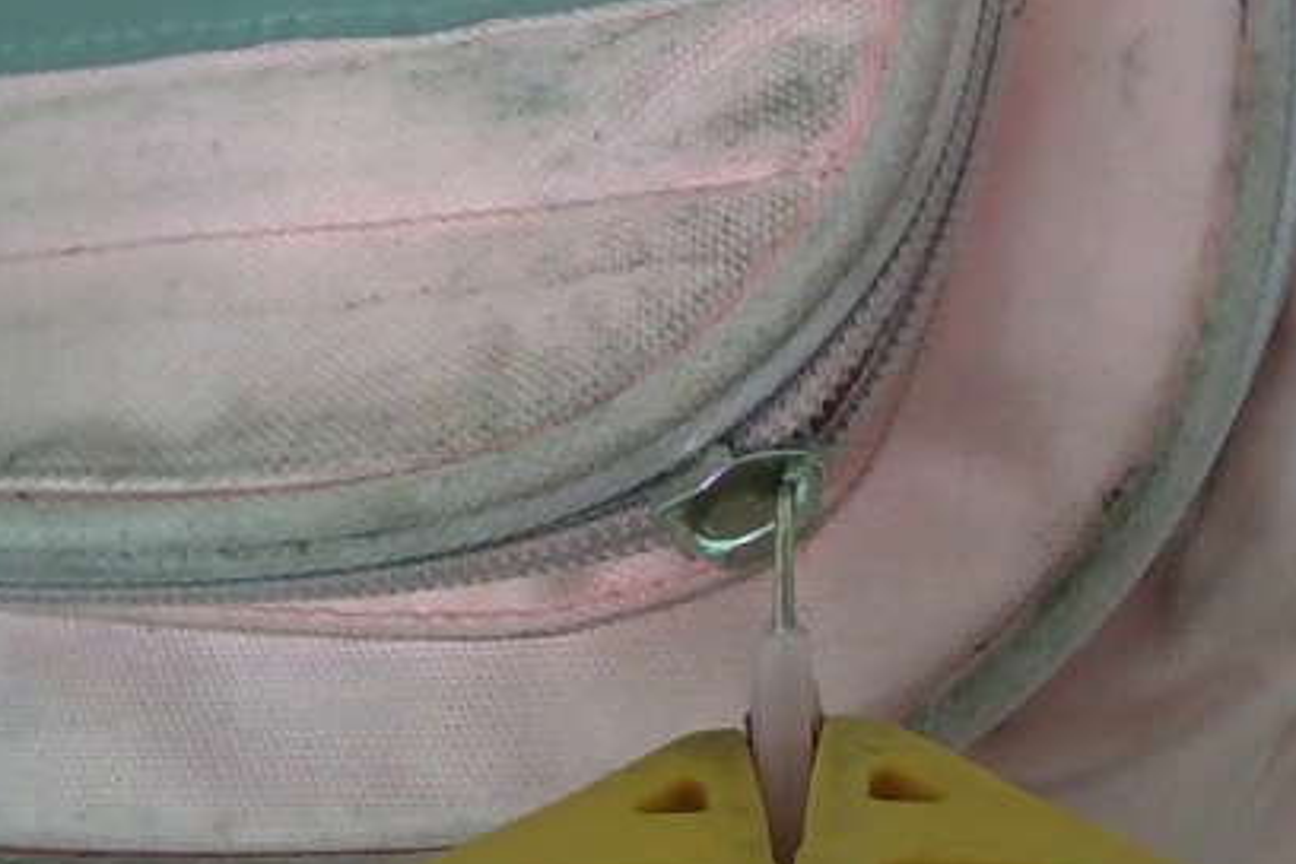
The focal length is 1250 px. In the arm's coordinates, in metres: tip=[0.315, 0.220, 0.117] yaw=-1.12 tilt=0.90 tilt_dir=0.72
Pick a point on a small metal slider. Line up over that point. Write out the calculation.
Small metal slider: at (738, 513)
Where the gripper would land: (799, 792)
Gap right in the image ≈ -0.005 m
Gap up in the image ≈ 0.022 m
Image right, in the arm's axes = (cos(yaw), sin(yaw)) = (cos(-1.12), sin(-1.12)) = (0.436, -0.900)
Image up, in the arm's axes = (-sin(yaw), cos(yaw)) = (0.900, 0.436)
Move = gap right × image right + gap up × image up = -0.005 × (0.436, -0.900) + 0.022 × (0.900, 0.436) = (0.018, 0.014) m
Goal = tip + move = (0.315, 0.220) + (0.018, 0.014) = (0.333, 0.234) m
Distance to move = √(0.018² + 0.014²) = 0.023 m
Lined up before the move (within 0.02 m)? 0.023 ≥ 0.02, so no
